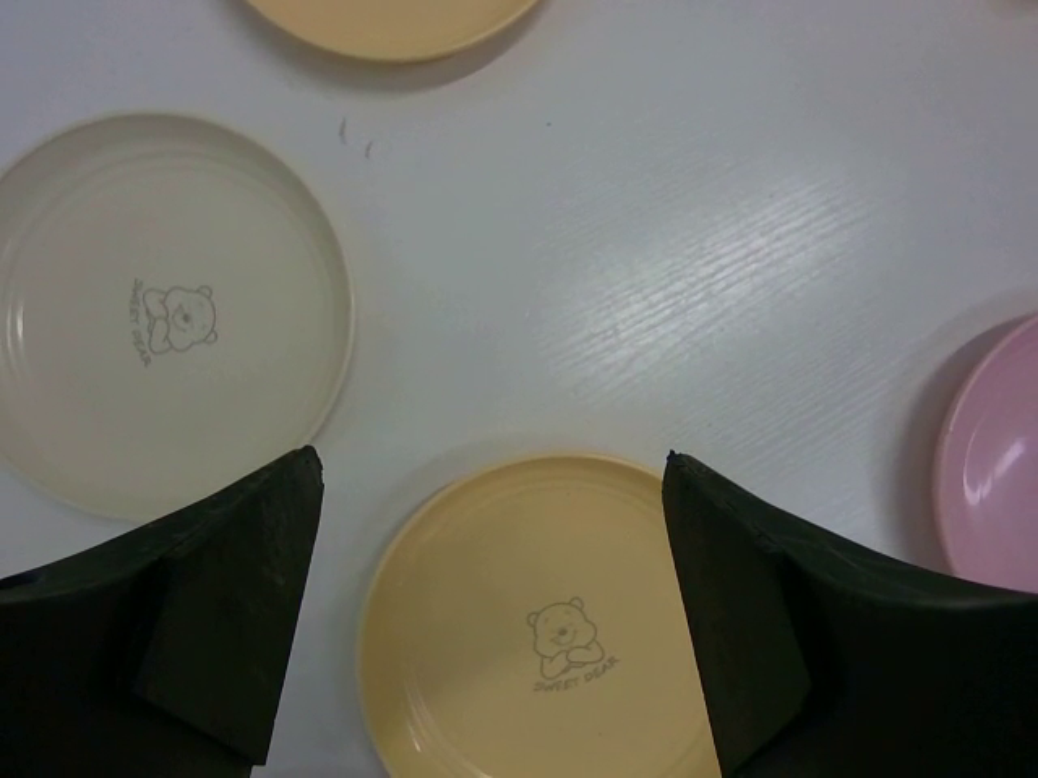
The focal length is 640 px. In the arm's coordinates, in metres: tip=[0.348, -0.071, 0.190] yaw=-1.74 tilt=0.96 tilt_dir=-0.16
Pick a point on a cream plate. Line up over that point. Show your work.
Cream plate: at (383, 31)
Spot straight below the gripper: (515, 458)
Offset right in the picture ~ -0.066 m
Offset up in the picture ~ 0.217 m
Picture right, in the arm's axes = (cos(yaw), sin(yaw)) = (cos(-1.74), sin(-1.74)) = (-0.168, -0.986)
Picture up, in the arm's axes = (-sin(yaw), cos(yaw)) = (0.986, -0.168)
Move = offset right * picture right + offset up * picture up = -0.066 * (-0.168, -0.986) + 0.217 * (0.986, -0.168) = (0.225, 0.029) m
Goal = tip + move = (0.348, -0.071) + (0.225, 0.029) = (0.573, -0.042) m
Length of the move = sqrt(0.225**2 + 0.029**2) = 0.227 m
Already lined up (within 0.02 m)? 0.227 >= 0.02, so no
